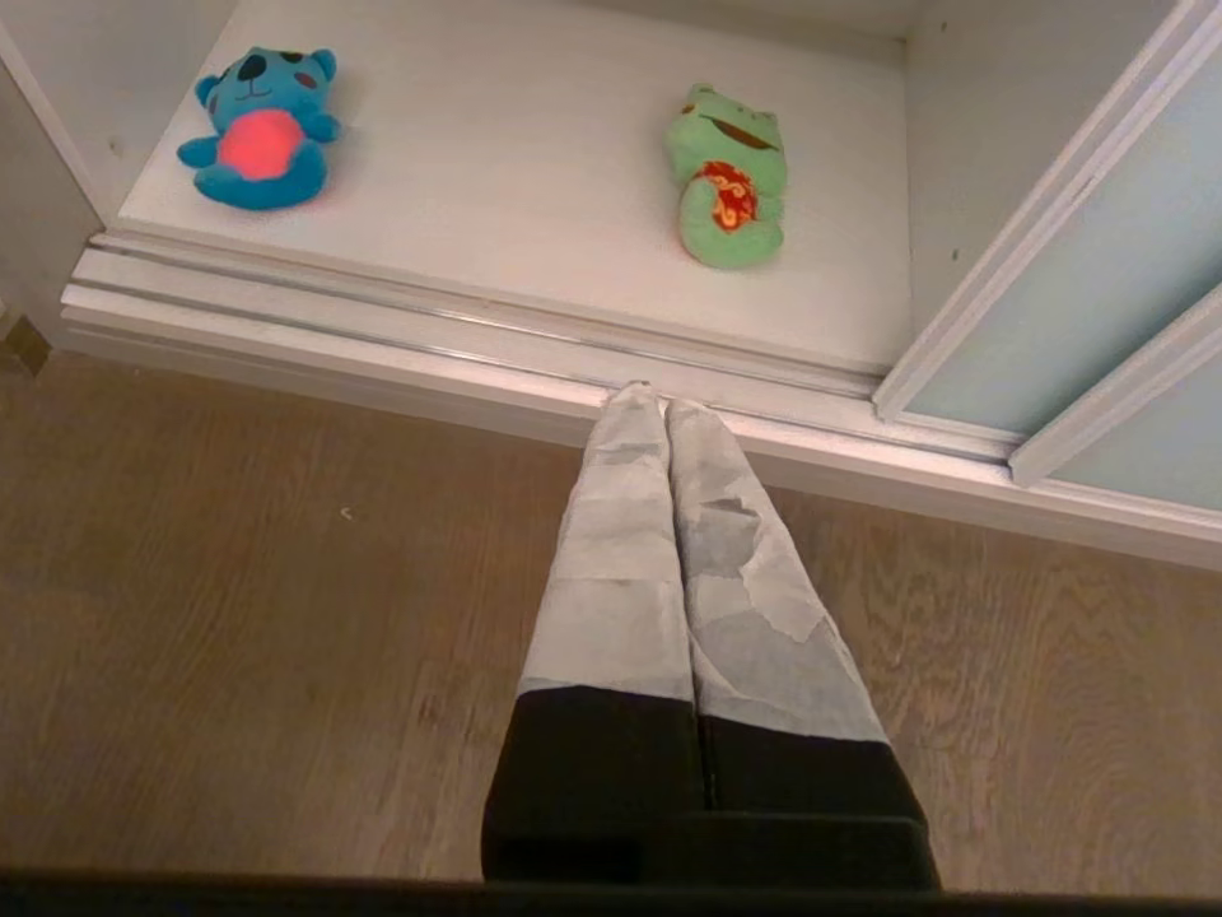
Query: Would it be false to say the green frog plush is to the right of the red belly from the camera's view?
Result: no
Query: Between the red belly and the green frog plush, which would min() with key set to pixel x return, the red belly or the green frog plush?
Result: the red belly
